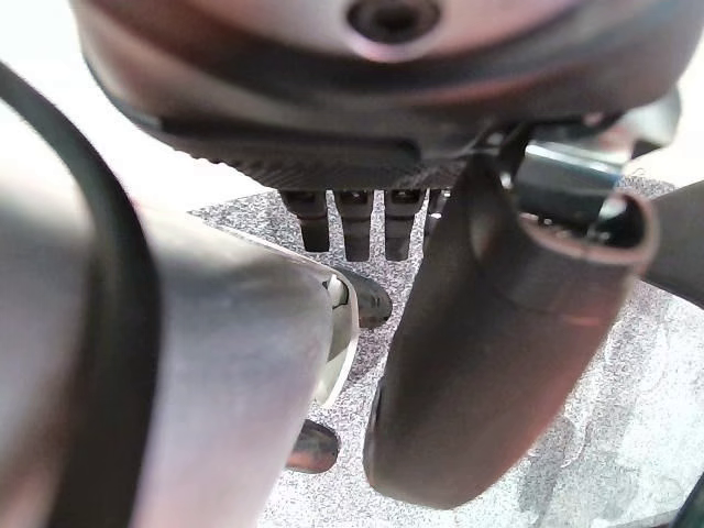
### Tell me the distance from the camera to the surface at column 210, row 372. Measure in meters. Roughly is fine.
0.07 metres

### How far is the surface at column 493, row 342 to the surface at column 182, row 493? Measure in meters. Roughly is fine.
0.07 metres

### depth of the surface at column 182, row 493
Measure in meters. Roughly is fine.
0.07 metres

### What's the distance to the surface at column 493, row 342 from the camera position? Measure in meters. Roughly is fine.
0.06 metres

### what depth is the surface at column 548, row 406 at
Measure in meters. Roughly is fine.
0.07 metres

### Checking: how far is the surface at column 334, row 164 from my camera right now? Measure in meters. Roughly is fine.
0.07 metres

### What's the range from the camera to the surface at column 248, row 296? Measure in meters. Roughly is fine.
0.09 metres

